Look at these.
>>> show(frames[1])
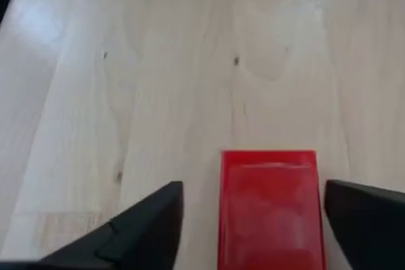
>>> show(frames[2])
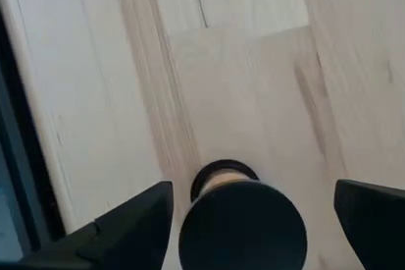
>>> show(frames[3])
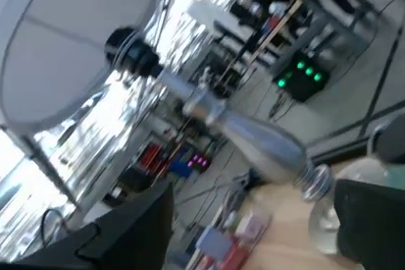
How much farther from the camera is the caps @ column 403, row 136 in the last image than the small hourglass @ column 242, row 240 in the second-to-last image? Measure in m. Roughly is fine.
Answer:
0.12 m.
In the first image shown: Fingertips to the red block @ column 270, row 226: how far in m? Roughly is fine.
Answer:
0.01 m.
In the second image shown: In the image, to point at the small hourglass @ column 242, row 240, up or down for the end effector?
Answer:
Down.
